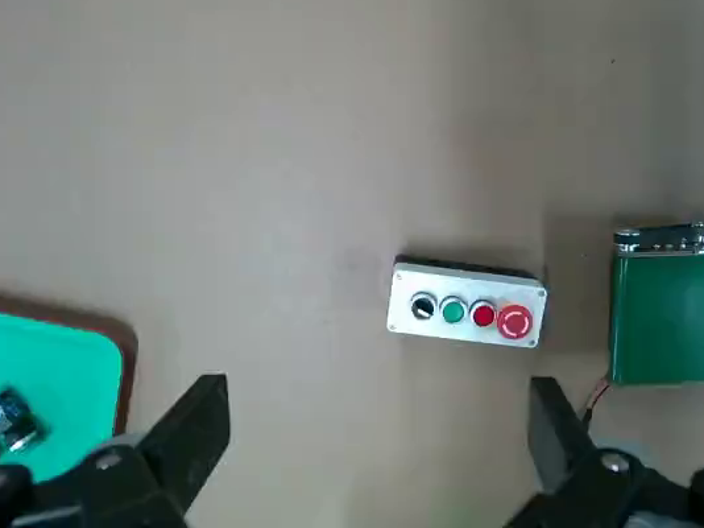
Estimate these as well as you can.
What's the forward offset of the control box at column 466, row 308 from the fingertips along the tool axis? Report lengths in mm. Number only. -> 391
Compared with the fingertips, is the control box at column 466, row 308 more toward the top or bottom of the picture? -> top
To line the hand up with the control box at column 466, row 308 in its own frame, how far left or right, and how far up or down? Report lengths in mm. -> right 63; down 97
